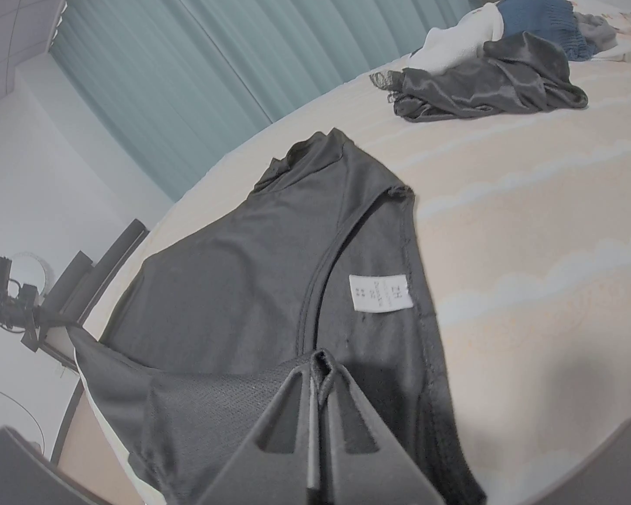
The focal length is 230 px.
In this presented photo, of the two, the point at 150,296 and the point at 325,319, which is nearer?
the point at 325,319

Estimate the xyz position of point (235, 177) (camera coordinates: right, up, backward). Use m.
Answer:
(-0.228, 0.214, -0.604)

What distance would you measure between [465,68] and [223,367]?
0.391 meters

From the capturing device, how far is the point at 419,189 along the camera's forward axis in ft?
0.544

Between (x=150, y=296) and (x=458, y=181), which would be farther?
(x=150, y=296)

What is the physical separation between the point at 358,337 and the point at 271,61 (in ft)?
5.618

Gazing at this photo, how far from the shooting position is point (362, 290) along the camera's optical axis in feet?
0.421

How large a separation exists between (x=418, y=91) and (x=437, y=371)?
29.8 centimetres

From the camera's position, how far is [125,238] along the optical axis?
6.077 ft

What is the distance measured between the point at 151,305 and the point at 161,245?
34.6cm

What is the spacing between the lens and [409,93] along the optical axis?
24.2 cm

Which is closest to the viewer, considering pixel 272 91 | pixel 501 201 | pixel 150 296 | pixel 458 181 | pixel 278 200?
pixel 501 201

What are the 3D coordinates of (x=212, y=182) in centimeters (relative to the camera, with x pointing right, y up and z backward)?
(-40.8, 27.7, -82.1)

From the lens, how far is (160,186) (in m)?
2.224

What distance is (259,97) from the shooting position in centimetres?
138.6

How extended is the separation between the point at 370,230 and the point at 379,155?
4.88 inches

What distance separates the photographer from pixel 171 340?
19.8 centimetres

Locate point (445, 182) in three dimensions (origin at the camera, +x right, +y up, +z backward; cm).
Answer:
(9.9, 5.3, -15.5)

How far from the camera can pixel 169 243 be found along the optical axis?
1.719 ft

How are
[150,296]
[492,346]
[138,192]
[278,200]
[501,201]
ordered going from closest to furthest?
[492,346] < [501,201] < [278,200] < [150,296] < [138,192]

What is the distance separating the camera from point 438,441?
0.207ft

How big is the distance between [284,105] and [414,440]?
5.742 feet

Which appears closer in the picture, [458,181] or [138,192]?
[458,181]
